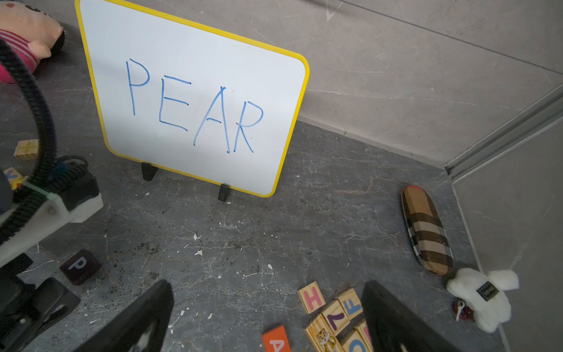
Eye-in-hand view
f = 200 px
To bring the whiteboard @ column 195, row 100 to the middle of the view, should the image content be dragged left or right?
Right.
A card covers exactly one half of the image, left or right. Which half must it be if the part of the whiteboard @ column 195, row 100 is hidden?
Left.
